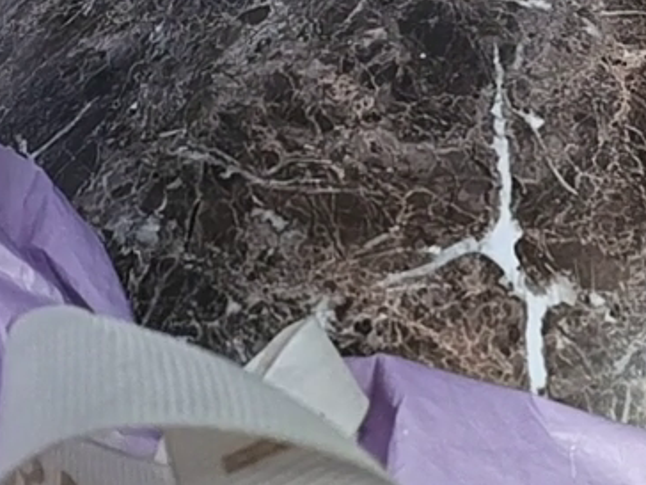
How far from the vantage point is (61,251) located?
179mm

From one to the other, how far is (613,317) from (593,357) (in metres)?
0.015

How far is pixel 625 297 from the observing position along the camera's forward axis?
0.181m

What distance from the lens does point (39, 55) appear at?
32.2cm

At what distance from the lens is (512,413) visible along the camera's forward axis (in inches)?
5.33

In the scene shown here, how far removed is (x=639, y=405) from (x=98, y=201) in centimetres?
21.9

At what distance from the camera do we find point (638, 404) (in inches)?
6.39

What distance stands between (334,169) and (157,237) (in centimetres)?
7.4

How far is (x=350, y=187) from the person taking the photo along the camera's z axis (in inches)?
8.87

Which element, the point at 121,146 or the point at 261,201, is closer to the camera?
the point at 261,201

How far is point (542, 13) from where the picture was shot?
25.8 cm

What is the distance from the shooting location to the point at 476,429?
0.126 m

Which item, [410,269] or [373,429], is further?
[410,269]

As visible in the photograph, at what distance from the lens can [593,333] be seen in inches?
6.99

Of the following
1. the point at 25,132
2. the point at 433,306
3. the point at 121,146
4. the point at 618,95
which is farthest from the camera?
the point at 25,132

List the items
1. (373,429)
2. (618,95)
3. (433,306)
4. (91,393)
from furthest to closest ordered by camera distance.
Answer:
(618,95) > (433,306) > (373,429) > (91,393)

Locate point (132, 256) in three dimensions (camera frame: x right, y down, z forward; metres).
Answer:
(-0.074, 0.006, 0.228)

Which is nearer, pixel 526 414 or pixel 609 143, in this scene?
pixel 526 414

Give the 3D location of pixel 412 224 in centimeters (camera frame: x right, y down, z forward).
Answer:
(3.1, -0.6, 21.2)

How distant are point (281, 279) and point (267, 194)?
0.126 ft

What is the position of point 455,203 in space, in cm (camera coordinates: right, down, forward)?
(4.7, -1.3, 21.3)

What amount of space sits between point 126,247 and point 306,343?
0.129 meters

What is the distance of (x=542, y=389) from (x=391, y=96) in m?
0.134
